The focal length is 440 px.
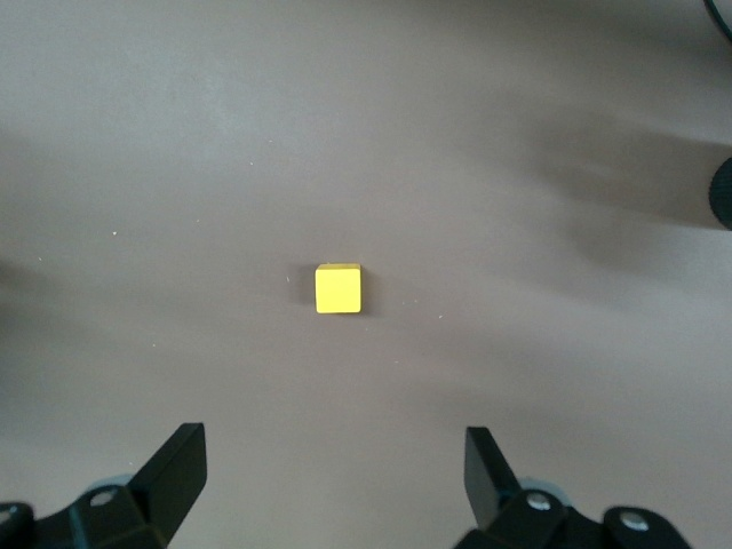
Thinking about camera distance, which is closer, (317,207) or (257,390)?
(317,207)

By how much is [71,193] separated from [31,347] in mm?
207

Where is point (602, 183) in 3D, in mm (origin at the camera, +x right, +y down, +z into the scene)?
(273, -109, 515)

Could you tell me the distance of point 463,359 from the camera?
554mm

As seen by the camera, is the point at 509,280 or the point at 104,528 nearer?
the point at 104,528

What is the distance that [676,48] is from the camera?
48.9 cm

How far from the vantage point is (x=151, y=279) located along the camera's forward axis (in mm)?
547

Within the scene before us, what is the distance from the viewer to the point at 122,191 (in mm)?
530

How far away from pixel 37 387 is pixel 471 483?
64.3 cm

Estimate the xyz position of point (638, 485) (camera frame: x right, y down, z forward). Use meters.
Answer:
(0.354, 0.275, 0.575)

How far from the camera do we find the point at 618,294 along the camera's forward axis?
0.54 metres

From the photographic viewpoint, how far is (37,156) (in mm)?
525

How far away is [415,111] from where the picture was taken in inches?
19.98

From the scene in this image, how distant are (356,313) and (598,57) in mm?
405

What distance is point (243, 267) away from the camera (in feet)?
1.78

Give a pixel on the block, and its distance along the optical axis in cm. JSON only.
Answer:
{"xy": [337, 289], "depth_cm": 49.4}

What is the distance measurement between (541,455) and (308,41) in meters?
0.58

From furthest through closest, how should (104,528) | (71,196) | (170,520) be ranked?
1. (71,196)
2. (170,520)
3. (104,528)
